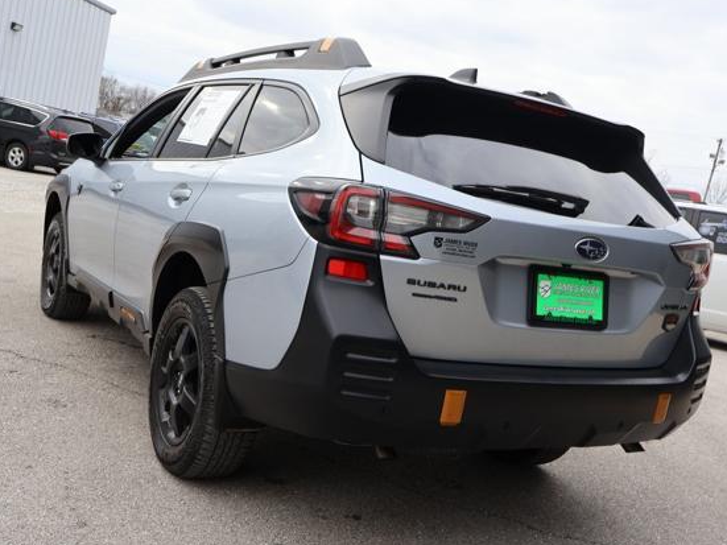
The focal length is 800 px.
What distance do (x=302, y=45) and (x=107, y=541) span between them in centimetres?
221

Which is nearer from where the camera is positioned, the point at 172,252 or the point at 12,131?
the point at 172,252

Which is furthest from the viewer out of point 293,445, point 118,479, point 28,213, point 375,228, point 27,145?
point 27,145

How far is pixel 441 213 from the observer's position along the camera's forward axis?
2.58 meters

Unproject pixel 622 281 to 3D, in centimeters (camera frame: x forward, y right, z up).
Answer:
(290, 94, -3)

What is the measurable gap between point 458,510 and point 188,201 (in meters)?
1.76

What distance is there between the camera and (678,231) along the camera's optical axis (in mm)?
3121

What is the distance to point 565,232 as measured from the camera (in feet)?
8.99

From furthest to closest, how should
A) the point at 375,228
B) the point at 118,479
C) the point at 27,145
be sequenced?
the point at 27,145, the point at 118,479, the point at 375,228

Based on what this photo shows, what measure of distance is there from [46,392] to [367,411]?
2211mm

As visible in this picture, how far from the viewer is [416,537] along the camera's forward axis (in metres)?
3.10

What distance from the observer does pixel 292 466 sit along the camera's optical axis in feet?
11.8

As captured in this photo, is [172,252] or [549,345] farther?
[172,252]

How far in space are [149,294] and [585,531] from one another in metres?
2.23

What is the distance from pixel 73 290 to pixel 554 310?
3.74 meters

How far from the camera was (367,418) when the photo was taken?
258 cm

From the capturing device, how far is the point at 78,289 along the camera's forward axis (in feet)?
17.0

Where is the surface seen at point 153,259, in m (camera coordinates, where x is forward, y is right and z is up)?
(3.73, -0.97, 0.06)

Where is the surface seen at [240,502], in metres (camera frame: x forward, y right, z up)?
(3.15, -0.48, -0.90)

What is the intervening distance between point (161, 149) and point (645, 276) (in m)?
2.50

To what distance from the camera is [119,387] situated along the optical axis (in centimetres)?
436

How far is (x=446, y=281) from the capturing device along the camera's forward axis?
258 cm

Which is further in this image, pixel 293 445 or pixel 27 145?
pixel 27 145
